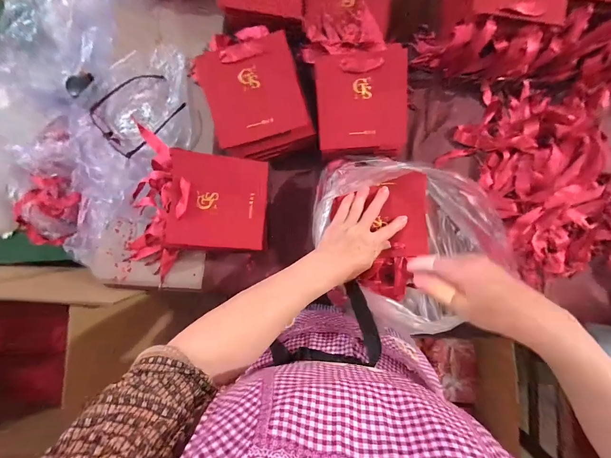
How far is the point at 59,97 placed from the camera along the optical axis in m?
0.747

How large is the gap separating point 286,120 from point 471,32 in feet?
1.079

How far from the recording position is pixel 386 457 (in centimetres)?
18.1

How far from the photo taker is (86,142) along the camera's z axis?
20.71 inches

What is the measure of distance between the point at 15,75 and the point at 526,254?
1.154 meters

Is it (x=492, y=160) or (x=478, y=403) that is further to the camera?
(x=478, y=403)

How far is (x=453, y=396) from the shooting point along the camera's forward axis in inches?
40.18

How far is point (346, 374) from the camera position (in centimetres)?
25.8

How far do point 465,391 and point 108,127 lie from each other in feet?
4.219

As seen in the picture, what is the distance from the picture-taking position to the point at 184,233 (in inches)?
16.96

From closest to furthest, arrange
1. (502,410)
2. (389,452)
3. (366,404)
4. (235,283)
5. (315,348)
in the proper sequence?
(389,452) → (366,404) → (315,348) → (235,283) → (502,410)

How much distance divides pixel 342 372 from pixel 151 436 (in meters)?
0.155

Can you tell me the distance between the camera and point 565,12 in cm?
44.6

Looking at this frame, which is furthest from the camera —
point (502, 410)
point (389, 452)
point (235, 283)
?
point (502, 410)

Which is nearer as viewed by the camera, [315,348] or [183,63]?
[315,348]

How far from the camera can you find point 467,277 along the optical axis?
0.296 m

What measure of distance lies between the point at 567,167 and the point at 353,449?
1.861 ft

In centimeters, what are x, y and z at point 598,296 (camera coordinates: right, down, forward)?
(53.6, 12.3, 52.4)

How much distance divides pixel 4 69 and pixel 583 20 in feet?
3.718

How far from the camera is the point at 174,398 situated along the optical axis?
0.744 ft

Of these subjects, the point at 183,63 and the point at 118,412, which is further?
the point at 183,63

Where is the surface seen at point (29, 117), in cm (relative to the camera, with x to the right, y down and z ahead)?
(-68.2, -27.5, 70.7)

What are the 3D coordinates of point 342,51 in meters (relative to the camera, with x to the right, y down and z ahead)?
(0.058, -0.278, 0.447)
